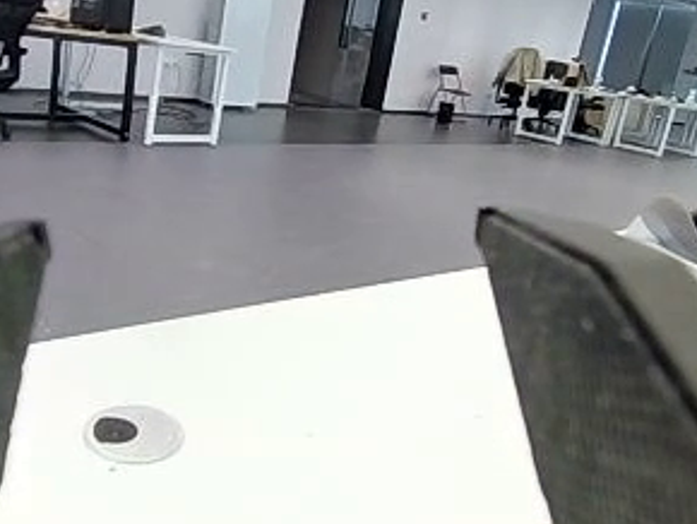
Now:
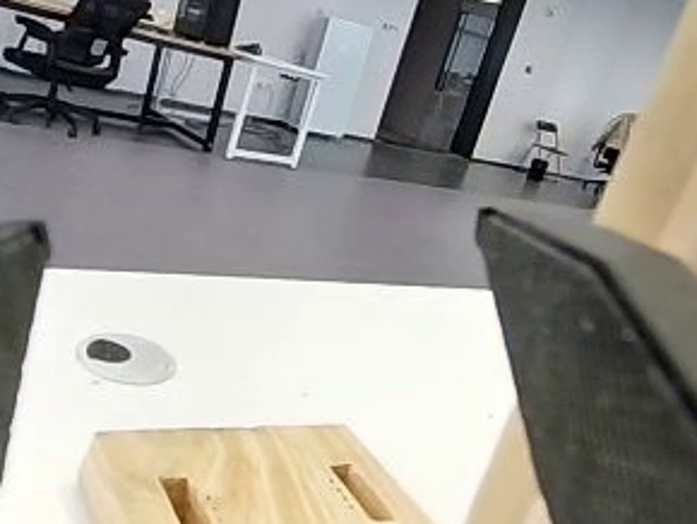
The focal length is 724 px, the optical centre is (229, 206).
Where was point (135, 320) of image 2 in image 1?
[133, 390]
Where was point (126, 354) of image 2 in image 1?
[132, 430]
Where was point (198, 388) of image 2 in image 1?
[209, 451]
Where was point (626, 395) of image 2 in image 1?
on the gripper
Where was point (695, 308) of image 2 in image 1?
on the gripper
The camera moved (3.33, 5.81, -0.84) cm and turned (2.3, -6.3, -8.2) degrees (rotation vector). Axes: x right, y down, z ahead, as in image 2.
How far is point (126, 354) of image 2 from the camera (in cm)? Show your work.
Match in image 1: (132, 430)
Lens distortion: small
Corrected for the turn = (132, 430) rotated by (-2.3, 6.3, 8.2) degrees = (178, 449)
Parallax in y = 449 - 354 = 95 px
Pixels from centre = 449 - 206 = 243 px
Depth = (focal length · move down - pixels from centre · move ahead) / parallax = (724 · 5.81 - 243 · (-0.84)) / 95 = (4206.44 - (-204.12)) / 95 = 4410.56 / 95 = 46.4 cm
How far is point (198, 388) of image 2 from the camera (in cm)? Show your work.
Match in image 1: (209, 451)
Lens distortion: small
Corrected for the turn = (209, 451) rotated by (-2.3, 6.3, 8.2) degrees = (251, 484)
Parallax in y = 484 - 388 = 96 px
Pixels from centre = 484 - 206 = 278 px
Depth = (focal length · move down - pixels from centre · move ahead) / parallax = (724 · 5.81 - 278 · (-0.84)) / 96 = (4206.44 - (-233.52)) / 96 = 4439.96 / 96 = 46.2 cm
